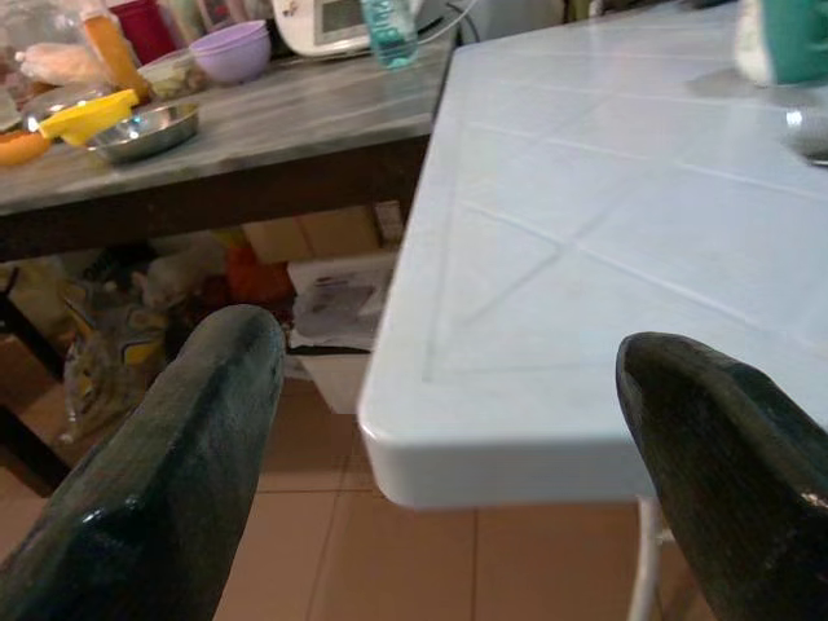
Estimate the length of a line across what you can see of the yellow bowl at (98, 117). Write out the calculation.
Real span ≈ 13.3 cm
Endpoints: (47, 138), (137, 102)
Span in pixels = √((137 − 47)² + (138 − 102)²) = 97 px
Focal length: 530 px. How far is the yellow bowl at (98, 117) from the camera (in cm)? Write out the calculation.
Distance from the camera = focal length × real span / span in pixels = 530 × 13.3 / 97 = 72.7 cm
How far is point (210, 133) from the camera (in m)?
0.697
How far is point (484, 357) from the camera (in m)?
0.229
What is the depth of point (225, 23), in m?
0.997
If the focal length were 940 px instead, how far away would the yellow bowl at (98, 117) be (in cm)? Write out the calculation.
Distance from the camera = focal length × real span / span in pixels = 940 × 13.3 / 97 = 128.9 cm
